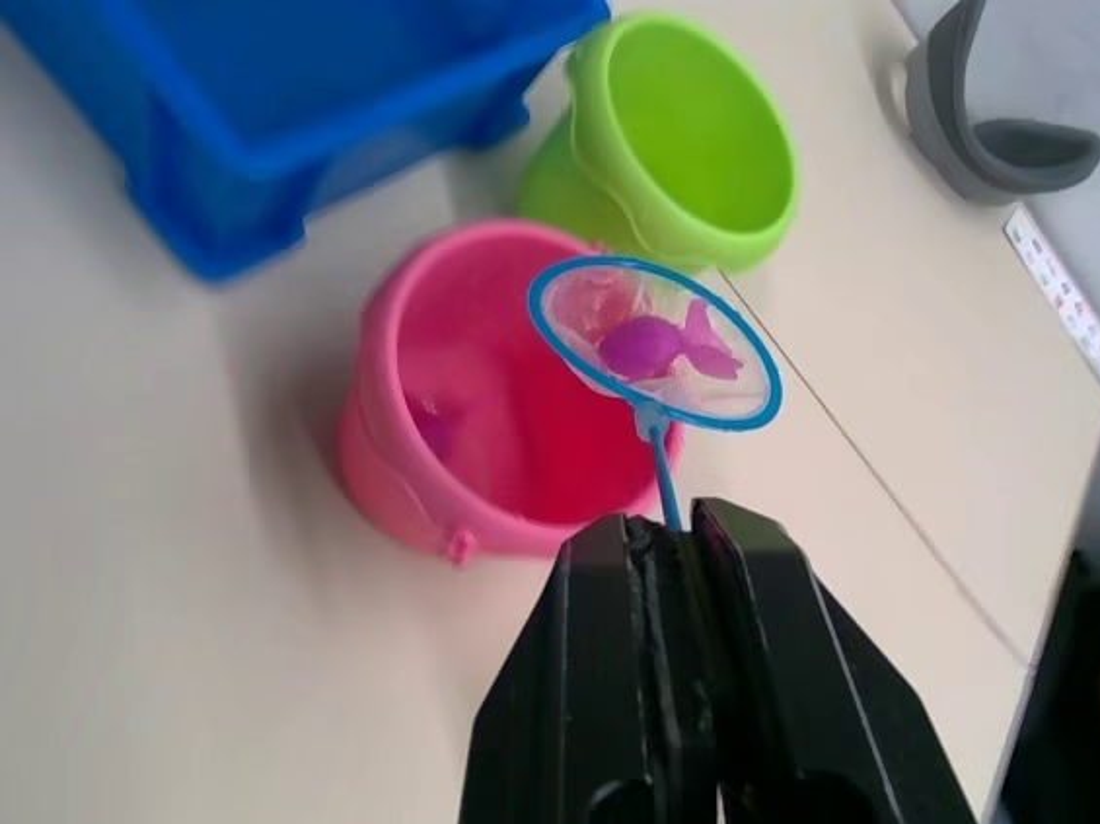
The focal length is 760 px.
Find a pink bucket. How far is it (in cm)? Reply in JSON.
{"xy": [477, 447], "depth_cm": 29.8}
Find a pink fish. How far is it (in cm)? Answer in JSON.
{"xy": [643, 345], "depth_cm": 20.7}
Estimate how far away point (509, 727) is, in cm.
6.2
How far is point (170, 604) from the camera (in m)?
0.24
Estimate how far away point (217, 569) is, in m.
0.25
